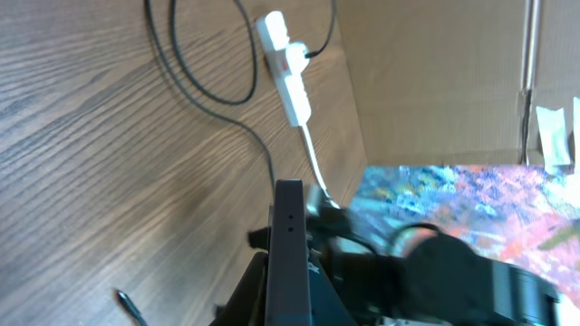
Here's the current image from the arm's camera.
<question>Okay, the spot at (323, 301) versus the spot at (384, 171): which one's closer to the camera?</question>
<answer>Pretty sure it's the spot at (323, 301).</answer>
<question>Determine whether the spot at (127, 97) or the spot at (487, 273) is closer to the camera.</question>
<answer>The spot at (487, 273) sits closer.</answer>
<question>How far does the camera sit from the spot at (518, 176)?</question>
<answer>Depth: 84.6 centimetres.</answer>
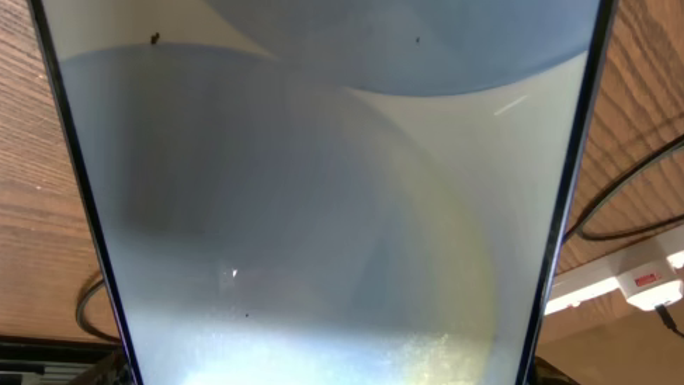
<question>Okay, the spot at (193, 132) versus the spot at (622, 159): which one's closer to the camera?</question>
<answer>Pretty sure it's the spot at (193, 132).</answer>
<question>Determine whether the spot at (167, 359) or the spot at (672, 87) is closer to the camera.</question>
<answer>The spot at (167, 359) sits closer.</answer>
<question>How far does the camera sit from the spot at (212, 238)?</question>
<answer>Depth: 7.4 centimetres.</answer>
